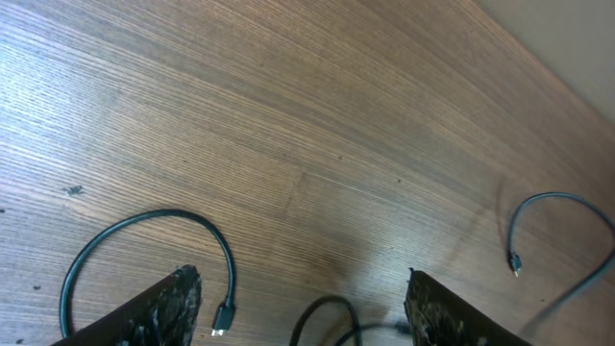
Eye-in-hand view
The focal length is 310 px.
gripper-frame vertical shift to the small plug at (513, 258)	Down 222 millimetres
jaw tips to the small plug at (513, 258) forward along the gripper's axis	265 millimetres
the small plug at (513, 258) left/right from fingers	Right 286 millimetres
